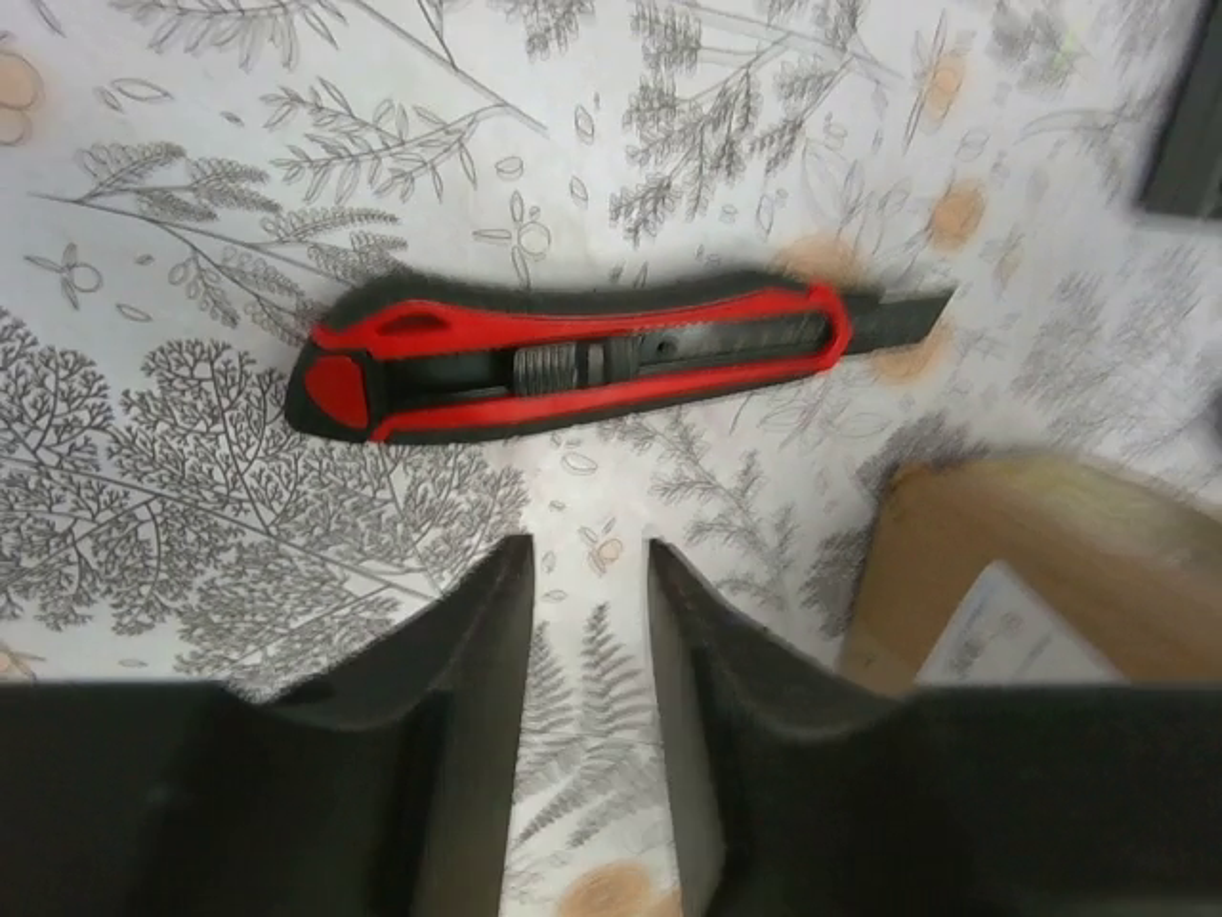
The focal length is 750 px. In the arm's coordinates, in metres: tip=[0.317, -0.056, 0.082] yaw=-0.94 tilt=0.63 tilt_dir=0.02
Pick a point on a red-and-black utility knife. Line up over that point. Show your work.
Red-and-black utility knife: at (417, 358)
Going straight down, the gripper lands at: (503, 453)
Error right in the image: about -0.023 m
Error up in the image: about 0.032 m
Image right, in the arm's axes = (cos(yaw), sin(yaw)) = (cos(-0.94), sin(-0.94)) = (0.590, -0.808)
Image up, in the arm's axes = (-sin(yaw), cos(yaw)) = (0.808, 0.590)
Move = error right * image right + error up * image up = -0.023 * (0.590, -0.808) + 0.032 * (0.808, 0.590) = (0.012, 0.037) m
Target = tip + move = (0.317, -0.056) + (0.012, 0.037) = (0.329, -0.019) m
Length of the move = sqrt(0.012^2 + 0.037^2) = 0.039 m
Lined up already (within 0.02 m)? 0.039 >= 0.02, so no
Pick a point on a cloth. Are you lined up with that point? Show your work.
Cloth: at (218, 163)
Going straight down, the gripper lands at: (503, 453)
Error right in the image: about -0.058 m
Error up in the image: about 0.073 m
Image right, in the arm's axes = (cos(yaw), sin(yaw)) = (cos(-0.94), sin(-0.94)) = (0.590, -0.808)
Image up, in the arm's axes = (-sin(yaw), cos(yaw)) = (0.808, 0.590)
Move = error right * image right + error up * image up = -0.058 * (0.590, -0.808) + 0.073 * (0.808, 0.590) = (0.025, 0.090) m
Target = tip + move = (0.317, -0.056) + (0.025, 0.090) = (0.342, 0.034) m
Length of the move = sqrt(0.025^2 + 0.090^2) = 0.093 m
Lined up (within 0.02 m)? 0.093 >= 0.02, so no
